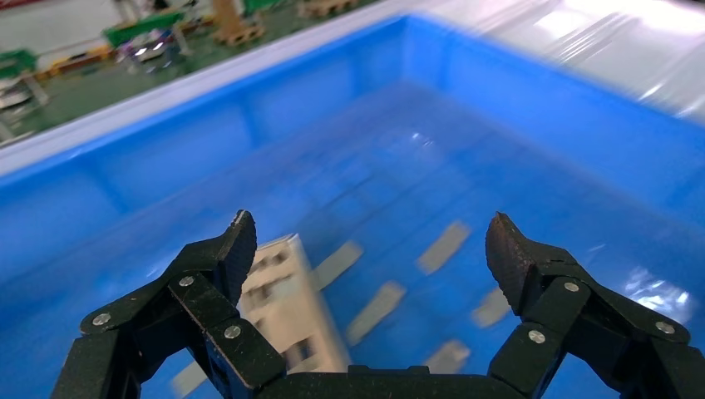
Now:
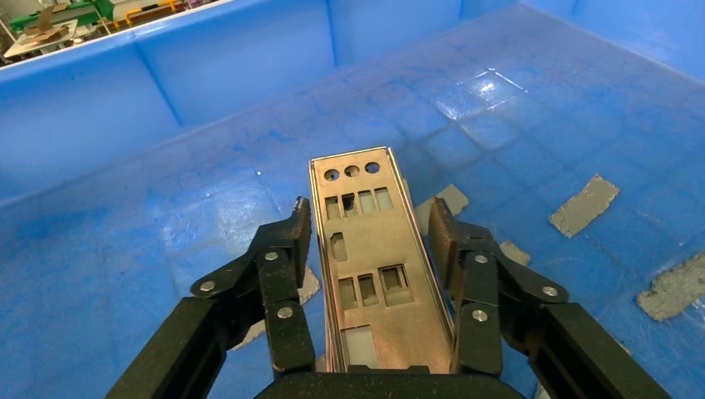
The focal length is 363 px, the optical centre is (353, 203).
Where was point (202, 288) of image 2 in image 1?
on the gripper
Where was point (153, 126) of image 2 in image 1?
[97, 215]
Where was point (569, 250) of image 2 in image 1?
[431, 283]
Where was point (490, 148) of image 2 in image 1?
[378, 207]
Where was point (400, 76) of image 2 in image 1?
[308, 150]
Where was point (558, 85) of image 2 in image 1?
[429, 149]
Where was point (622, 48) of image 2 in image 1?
[476, 116]
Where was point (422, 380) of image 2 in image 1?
on the gripper
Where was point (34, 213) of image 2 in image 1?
out of view
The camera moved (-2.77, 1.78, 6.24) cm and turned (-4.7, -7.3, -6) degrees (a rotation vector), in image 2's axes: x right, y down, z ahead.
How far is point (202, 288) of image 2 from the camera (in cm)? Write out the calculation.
In image 1: it moves with the camera, so can't triangulate
Depth by eye: about 10.7 cm
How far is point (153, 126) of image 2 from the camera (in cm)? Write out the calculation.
In image 1: (97, 215)
Lens distortion: small
Without the rotation = (97, 215) rotated by (4.7, 7.3, 6) degrees = (162, 163)
Shift in y = 163 - 126 = 37 px
Pixels from centre = 163 - 203 = -40 px
Depth = (focal length * move down - pixels from centre * move ahead) / shift = (363 * 1.78 - (-40) * 6.24) / 37 = (646.14 - (-249.6)) / 37 = 895.74 / 37 = 24.2 cm
